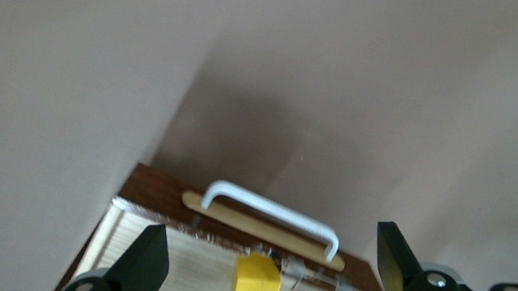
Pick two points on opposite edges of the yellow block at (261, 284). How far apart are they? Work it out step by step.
True span: about 5.0 cm
Endpoints: (233, 283), (279, 286)
Apparent span = sqrt((279 - 233)^2 + (286 - 283)^2) = 46 px
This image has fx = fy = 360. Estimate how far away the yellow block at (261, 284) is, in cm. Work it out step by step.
Depth = focal length * true span / apparent span = 360 * 5.0 / 46 = 39.1 cm
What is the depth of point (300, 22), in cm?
47.2
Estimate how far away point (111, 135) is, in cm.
49.3
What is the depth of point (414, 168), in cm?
56.7
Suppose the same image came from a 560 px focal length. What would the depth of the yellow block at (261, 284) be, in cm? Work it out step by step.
Depth = focal length * true span / apparent span = 560 * 5.0 / 46 = 60.9 cm
